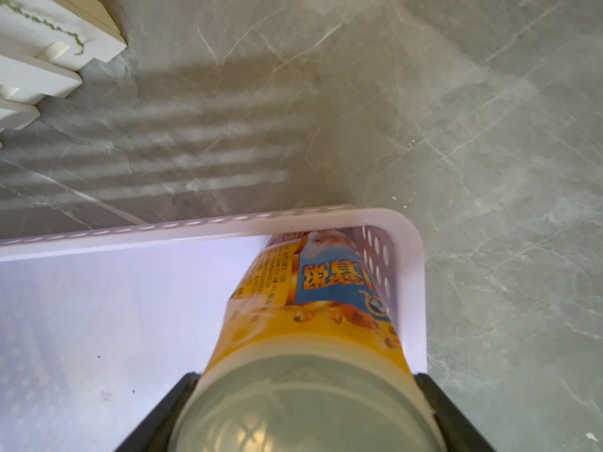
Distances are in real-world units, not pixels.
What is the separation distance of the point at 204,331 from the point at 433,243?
174 mm

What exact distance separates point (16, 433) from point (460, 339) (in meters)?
0.361

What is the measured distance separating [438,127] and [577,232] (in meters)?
0.117

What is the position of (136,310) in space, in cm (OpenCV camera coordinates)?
(-12.2, 5.8, 21.8)

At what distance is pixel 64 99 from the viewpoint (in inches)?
7.49

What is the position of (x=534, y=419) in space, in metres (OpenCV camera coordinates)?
(0.179, 0.139, 0.228)

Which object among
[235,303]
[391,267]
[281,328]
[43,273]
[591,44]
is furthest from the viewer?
[43,273]

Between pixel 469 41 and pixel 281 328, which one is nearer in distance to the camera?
pixel 281 328

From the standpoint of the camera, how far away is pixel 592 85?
178 millimetres

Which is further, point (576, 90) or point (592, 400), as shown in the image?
point (592, 400)

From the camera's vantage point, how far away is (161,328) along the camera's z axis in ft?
0.722

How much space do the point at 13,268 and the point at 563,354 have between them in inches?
15.89

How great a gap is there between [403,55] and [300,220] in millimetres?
128

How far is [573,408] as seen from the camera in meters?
0.225

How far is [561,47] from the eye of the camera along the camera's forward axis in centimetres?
17.5

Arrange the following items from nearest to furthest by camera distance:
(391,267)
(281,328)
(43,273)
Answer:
(281,328)
(391,267)
(43,273)

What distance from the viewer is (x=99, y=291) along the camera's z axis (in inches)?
8.48

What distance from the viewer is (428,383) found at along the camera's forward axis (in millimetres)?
88

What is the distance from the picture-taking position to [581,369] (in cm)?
21.8

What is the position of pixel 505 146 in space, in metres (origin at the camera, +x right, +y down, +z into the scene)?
(0.130, -0.047, 0.187)

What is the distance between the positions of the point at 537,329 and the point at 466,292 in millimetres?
60

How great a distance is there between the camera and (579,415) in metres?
0.226

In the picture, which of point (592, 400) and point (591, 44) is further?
point (592, 400)
